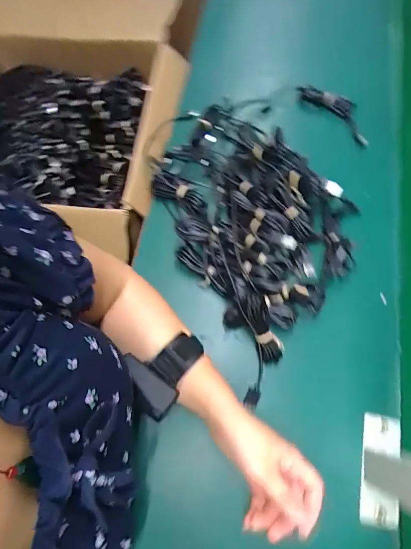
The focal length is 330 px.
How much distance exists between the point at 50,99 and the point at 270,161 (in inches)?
19.57

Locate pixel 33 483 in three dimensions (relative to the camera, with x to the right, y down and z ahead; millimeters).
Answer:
(-107, 130, 207)

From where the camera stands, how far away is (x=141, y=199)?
47.0 cm

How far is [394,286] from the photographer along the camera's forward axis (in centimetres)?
61.5

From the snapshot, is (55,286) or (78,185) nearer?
(55,286)

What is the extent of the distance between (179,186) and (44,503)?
1.235 feet

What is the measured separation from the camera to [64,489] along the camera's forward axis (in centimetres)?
20.5

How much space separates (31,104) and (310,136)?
1.794 feet

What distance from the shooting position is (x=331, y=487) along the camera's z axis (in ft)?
1.501

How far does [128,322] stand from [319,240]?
273 mm

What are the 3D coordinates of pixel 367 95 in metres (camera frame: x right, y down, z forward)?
(0.549, -0.606, 1.127)

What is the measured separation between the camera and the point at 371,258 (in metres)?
0.596

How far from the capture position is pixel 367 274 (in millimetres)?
617

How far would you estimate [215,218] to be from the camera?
45.9 cm

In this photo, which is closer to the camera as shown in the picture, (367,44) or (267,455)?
(267,455)

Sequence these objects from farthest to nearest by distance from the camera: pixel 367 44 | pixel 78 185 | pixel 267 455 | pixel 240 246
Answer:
pixel 367 44, pixel 78 185, pixel 240 246, pixel 267 455

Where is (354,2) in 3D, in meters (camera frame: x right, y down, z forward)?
(0.332, -0.607, 0.744)

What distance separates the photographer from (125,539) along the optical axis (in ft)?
0.838

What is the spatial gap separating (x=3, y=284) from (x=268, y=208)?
32.2cm

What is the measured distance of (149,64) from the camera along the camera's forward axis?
65.6 centimetres

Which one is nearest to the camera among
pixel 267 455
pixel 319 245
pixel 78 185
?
pixel 267 455

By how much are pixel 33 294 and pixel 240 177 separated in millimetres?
314
